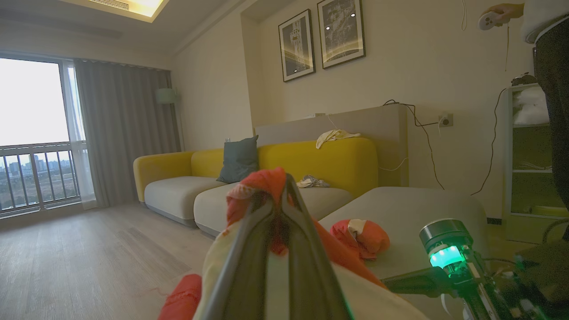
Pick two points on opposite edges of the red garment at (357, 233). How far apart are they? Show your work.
Actual size ~ 12.0 cm
Edge pixels: (343, 220), (379, 252)
Size in pixels = sqrt((379 - 343)**2 + (252 - 220)**2) = 48 px
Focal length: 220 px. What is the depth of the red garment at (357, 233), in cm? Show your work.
Depth = focal length * actual size / size in pixels = 220 * 12.0 / 48 = 55.0 cm
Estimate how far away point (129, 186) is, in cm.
306.9
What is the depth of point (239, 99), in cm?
251.1
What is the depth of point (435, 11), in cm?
147.3
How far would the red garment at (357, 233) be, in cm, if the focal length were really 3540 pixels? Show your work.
Depth = focal length * actual size / size in pixels = 3540 * 12.0 / 48 = 885.0 cm
